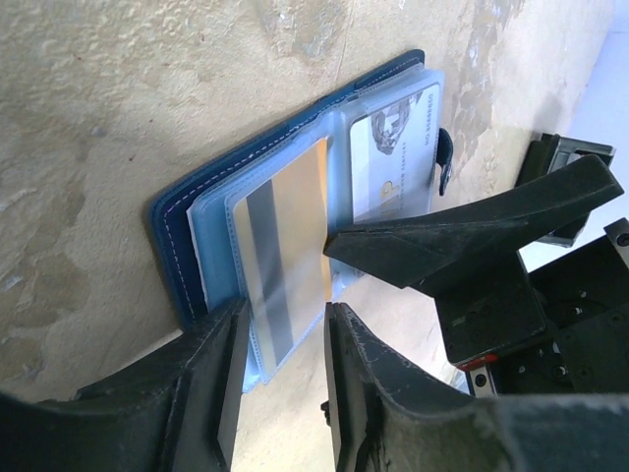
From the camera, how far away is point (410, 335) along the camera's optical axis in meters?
0.369

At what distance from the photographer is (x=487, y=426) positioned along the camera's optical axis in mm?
32

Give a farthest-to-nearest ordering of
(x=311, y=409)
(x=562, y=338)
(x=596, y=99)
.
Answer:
(x=596, y=99) > (x=311, y=409) > (x=562, y=338)

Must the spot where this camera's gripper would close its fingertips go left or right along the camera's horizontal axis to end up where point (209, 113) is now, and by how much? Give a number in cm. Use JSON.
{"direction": "left", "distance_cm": 2.0}

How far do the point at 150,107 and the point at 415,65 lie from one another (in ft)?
0.448

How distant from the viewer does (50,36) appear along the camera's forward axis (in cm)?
8.4

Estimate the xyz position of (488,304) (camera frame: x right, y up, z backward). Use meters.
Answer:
(0.083, -0.033, -0.201)

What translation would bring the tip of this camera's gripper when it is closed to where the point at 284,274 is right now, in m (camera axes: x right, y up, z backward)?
(-0.002, 0.010, -0.016)

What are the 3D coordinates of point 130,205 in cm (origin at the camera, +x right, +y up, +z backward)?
(-4.9, 0.8, -11.1)

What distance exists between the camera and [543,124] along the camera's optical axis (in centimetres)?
51.6

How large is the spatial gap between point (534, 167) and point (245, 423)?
44.3 cm

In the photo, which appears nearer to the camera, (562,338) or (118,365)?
(118,365)

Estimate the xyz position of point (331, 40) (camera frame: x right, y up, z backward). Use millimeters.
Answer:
(6, 71, -154)

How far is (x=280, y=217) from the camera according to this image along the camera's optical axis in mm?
149

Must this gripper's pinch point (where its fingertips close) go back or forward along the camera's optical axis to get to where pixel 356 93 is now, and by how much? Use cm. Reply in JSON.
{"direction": "forward", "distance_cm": 2.4}

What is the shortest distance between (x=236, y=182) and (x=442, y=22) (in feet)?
0.517

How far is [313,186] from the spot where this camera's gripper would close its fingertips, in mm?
47

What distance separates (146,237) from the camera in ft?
0.389

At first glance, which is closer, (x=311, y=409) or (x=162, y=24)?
(x=162, y=24)

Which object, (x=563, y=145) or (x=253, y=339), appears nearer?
(x=253, y=339)

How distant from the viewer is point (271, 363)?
17.5cm

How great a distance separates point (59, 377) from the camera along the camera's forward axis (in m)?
0.111

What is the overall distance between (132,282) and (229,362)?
36 millimetres

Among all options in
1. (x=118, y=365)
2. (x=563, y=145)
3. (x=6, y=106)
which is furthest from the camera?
(x=563, y=145)

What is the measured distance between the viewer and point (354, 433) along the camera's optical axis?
0.266ft

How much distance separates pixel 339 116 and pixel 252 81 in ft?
0.139

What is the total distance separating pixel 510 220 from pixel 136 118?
151 millimetres
